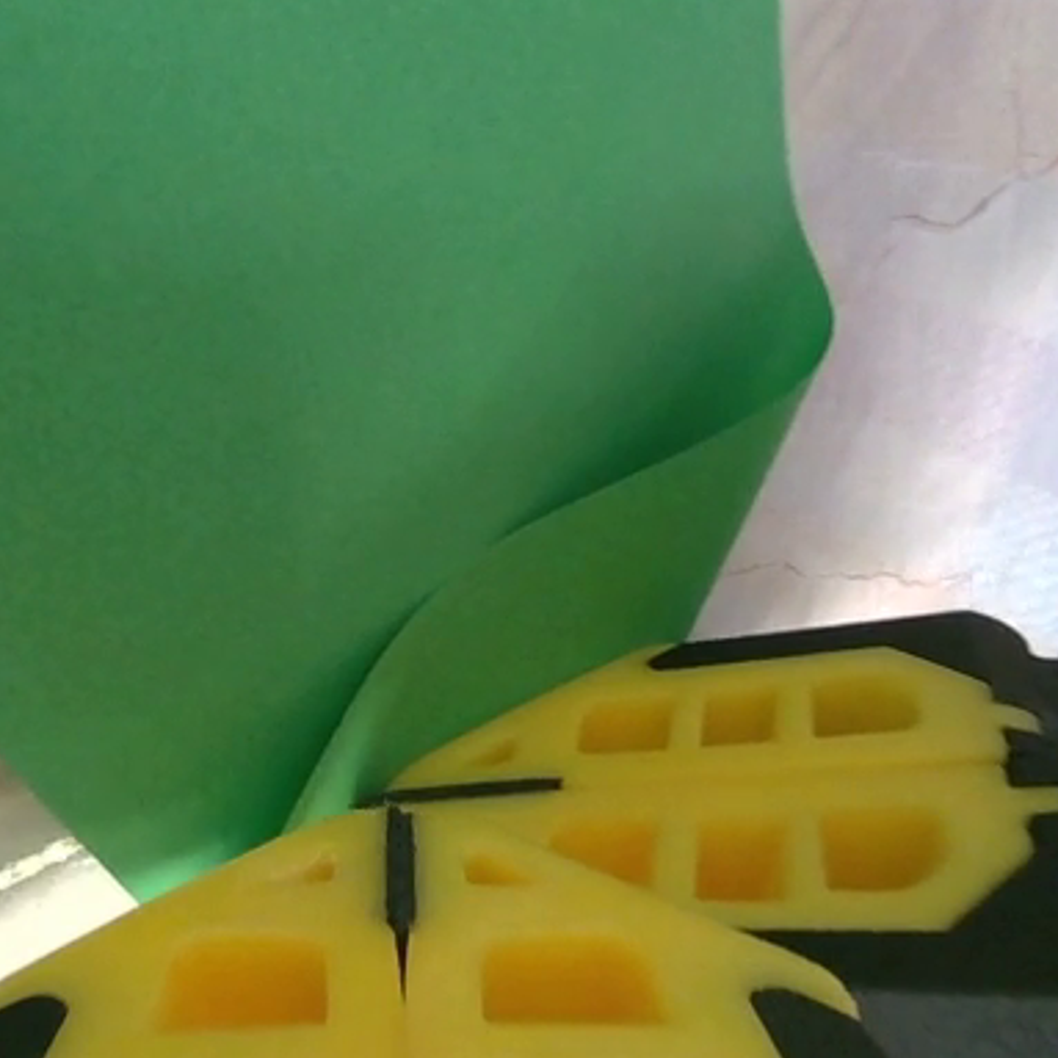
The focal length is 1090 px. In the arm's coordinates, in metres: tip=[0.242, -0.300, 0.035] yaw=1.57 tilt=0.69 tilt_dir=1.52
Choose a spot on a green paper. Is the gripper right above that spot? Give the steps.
Green paper: pixel (172, 219)
Where the gripper would land: (288, 767)
Error right in the image ≈ -0.006 m
Error up in the image ≈ 0.054 m
Image right, in the arm's axes = (cos(yaw), sin(yaw)) = (cos(1.57), sin(1.57)) = (0.001, 1.000)
Image up, in the arm's axes = (-sin(yaw), cos(yaw)) = (-1.000, 0.001)
Move = error right × image right + error up × image up = -0.006 × (0.001, 1.000) + 0.054 × (-1.000, 0.001) = (-0.054, -0.006) m
Target = tip + move = (0.242, -0.300) + (-0.054, -0.006) = (0.188, -0.306) m
Length of the move = √((-0.054)² + (-0.006)²) = 0.054 m
Lined up (within 0.02 m)? 0.054 ≥ 0.02, so no
